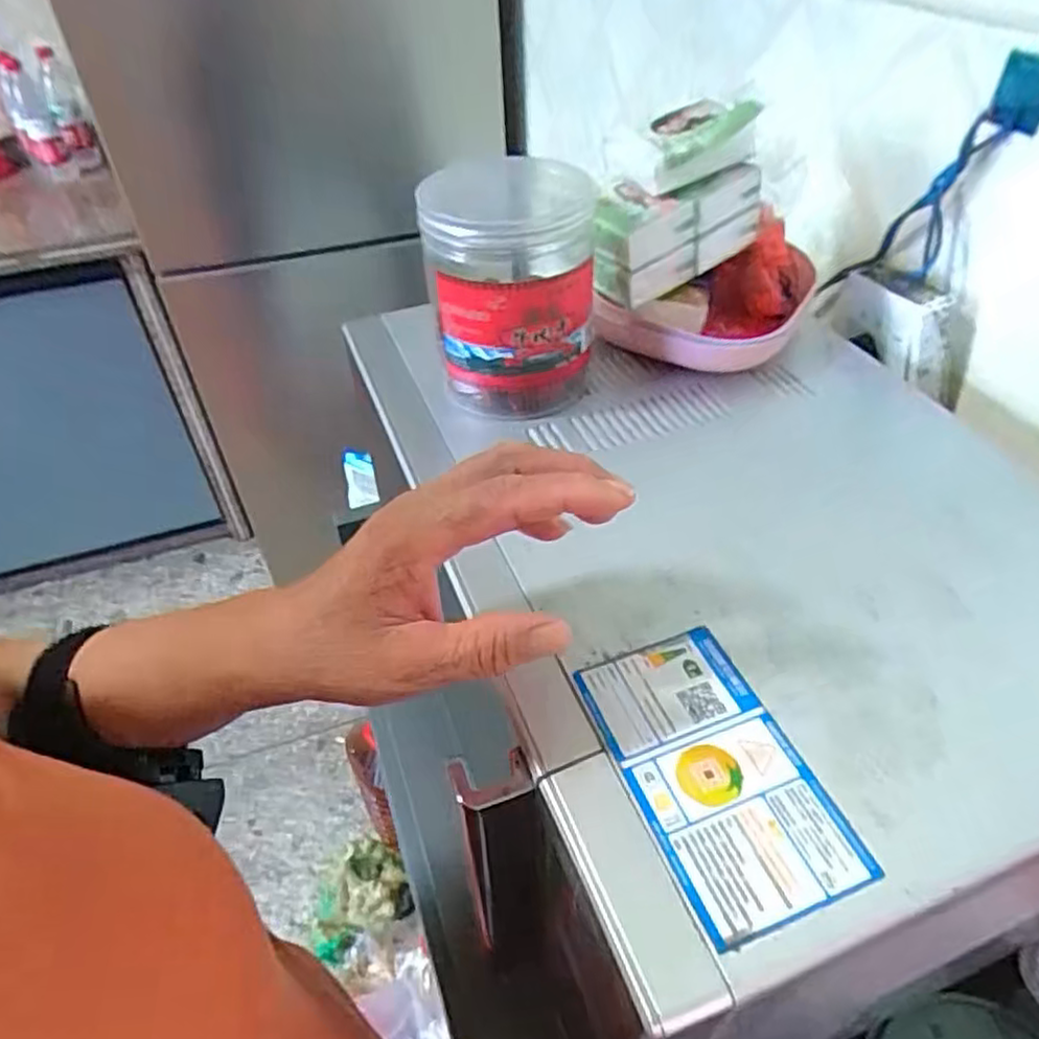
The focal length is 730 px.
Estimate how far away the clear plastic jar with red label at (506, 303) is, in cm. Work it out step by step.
Edge pixels: (506, 156), (506, 416)
Physical span ~ 15.8 cm
Apparent span = 416 - 156 = 260 px
Depth = focal length * physical span / apparent span = 730 * 15.8 / 260 = 44.4 cm
